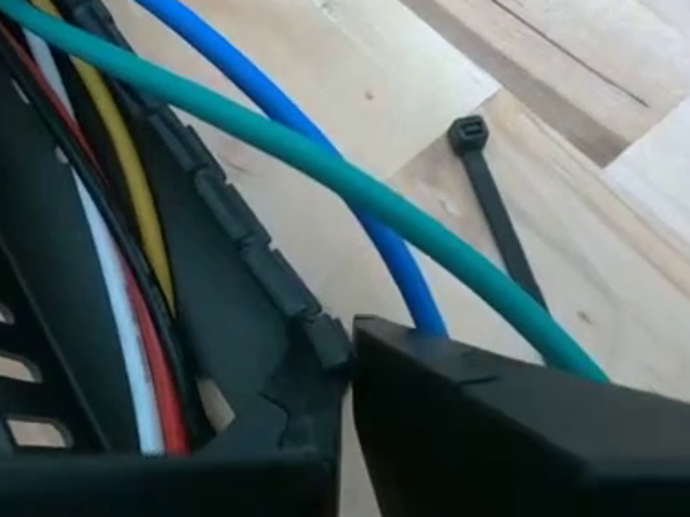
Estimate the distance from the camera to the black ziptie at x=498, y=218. Around 13.7cm
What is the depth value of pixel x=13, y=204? Around 13.9cm
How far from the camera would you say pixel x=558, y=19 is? Around 15.5cm
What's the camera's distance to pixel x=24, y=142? Around 14.3cm
